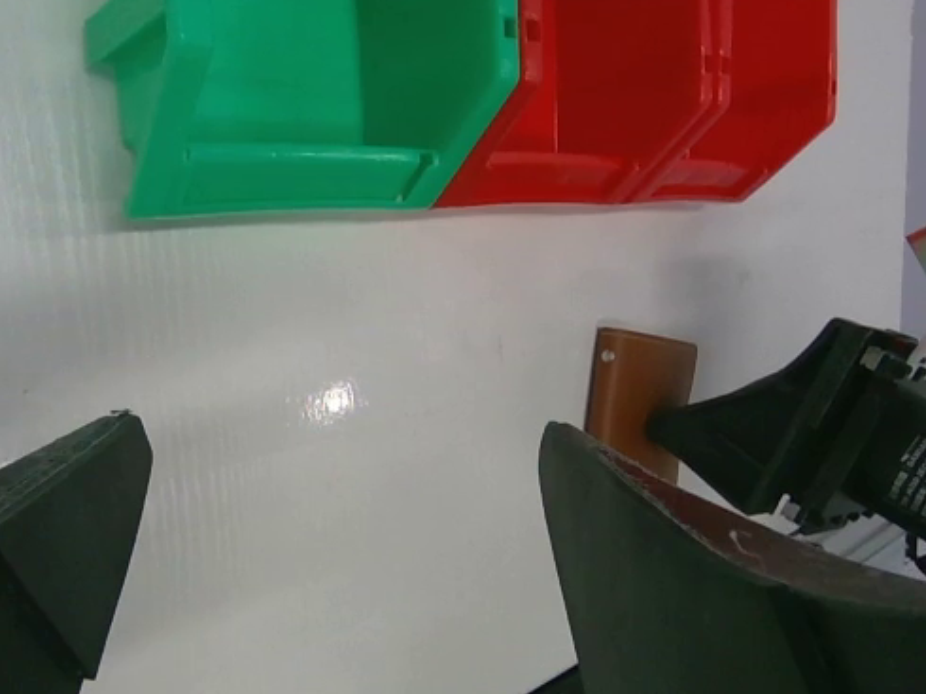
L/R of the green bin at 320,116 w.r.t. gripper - Left
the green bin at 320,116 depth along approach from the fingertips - 16.6cm
